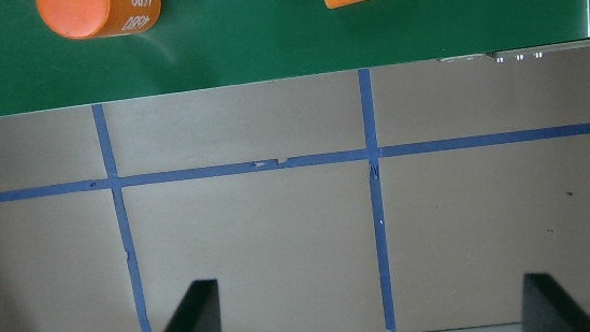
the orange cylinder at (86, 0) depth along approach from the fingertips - 0.144m.
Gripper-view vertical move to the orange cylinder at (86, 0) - Up.
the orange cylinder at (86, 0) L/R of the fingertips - Left.
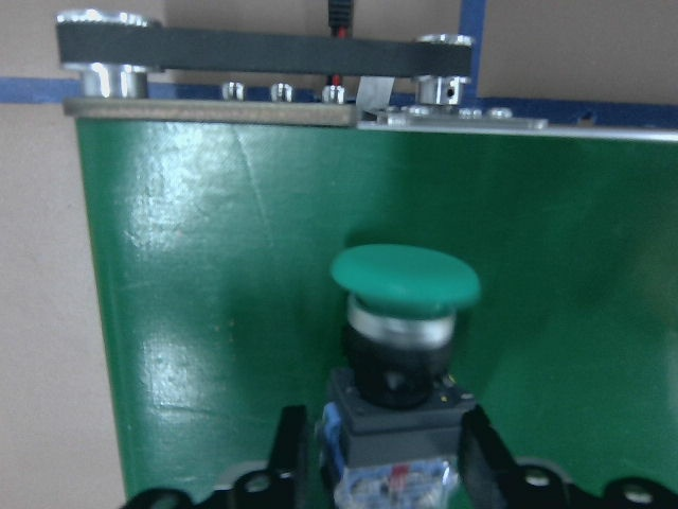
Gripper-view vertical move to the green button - Up.
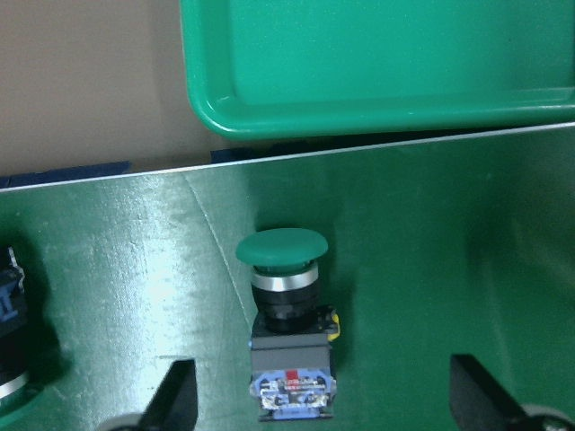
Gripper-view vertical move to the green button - Up.
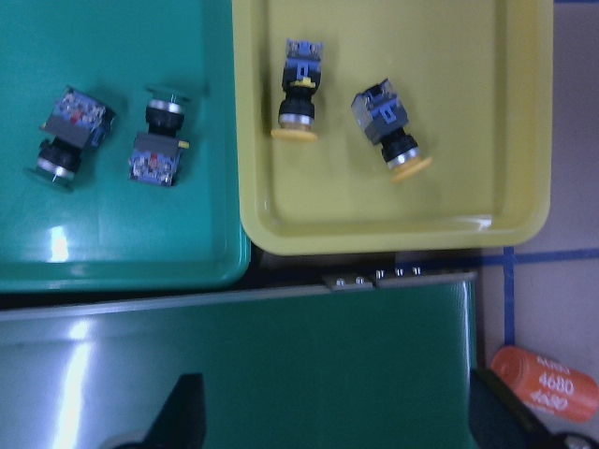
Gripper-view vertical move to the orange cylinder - Down.
